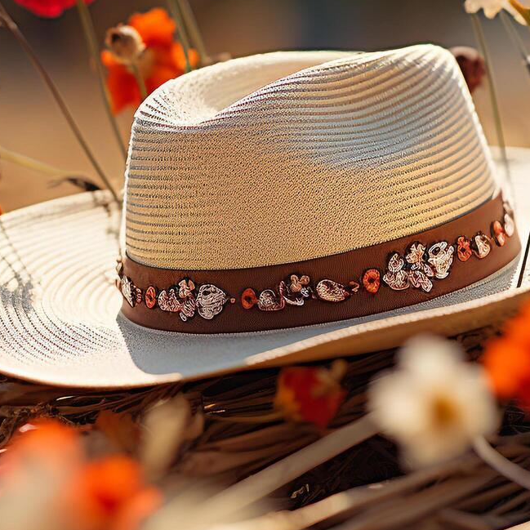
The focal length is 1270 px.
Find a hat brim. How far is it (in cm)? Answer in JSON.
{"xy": [93, 346], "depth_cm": 60.3}
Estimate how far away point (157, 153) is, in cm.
58.9
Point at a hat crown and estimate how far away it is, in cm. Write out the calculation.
Position in the image: (301, 157)
Edges: (125, 190), (478, 126)
Size in the image = √((478 - 125)² + (190 - 126)²) = 359 px
Actual size ≈ 16.3 cm
Depth = focal length · actual size / size in the image = 1270 · 16.3 / 359 = 57.7 cm
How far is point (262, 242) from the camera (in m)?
0.57
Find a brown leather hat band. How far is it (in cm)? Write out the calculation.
Position in the image: (322, 279)
Edges: (123, 313), (518, 245)
Size in the image = √((518 - 123)² + (313 - 245)²) = 401 px
Actual size ≈ 18.2 cm
Depth = focal length · actual size / size in the image = 1270 · 18.2 / 401 = 57.6 cm
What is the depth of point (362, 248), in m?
0.56
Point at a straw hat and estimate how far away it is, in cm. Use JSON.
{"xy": [285, 230], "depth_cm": 56.6}
